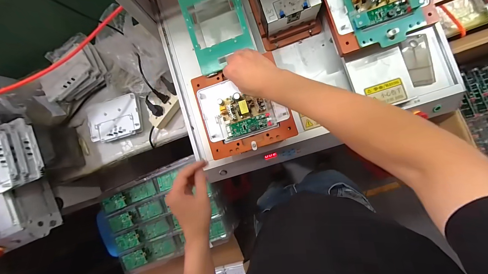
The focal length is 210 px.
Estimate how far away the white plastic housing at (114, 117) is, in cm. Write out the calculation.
Edges: (88, 126), (140, 111)
True size: about 18.8 cm
Size in pixels = sqrt((140 - 88)^2 + (126 - 111)^2) = 54 px
Distance = focal length * true size / size in pixels = 210 * 18.8 / 54 = 73.1 cm
